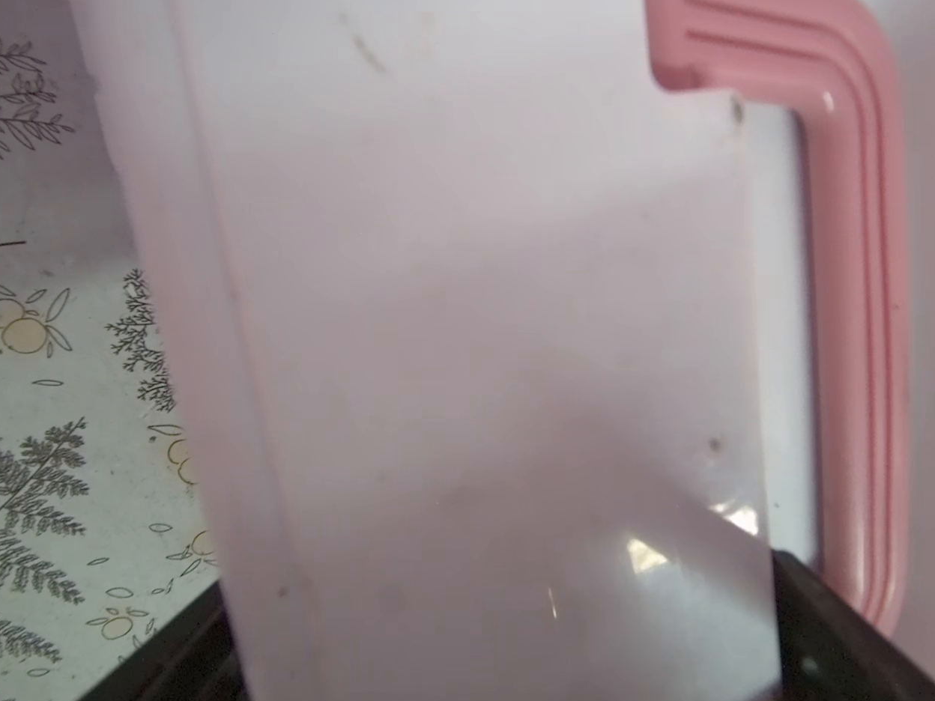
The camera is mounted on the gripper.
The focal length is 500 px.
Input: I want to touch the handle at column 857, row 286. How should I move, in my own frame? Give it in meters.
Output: 0.062 meters to the right, then 0.047 meters up, then 0.019 meters forward.
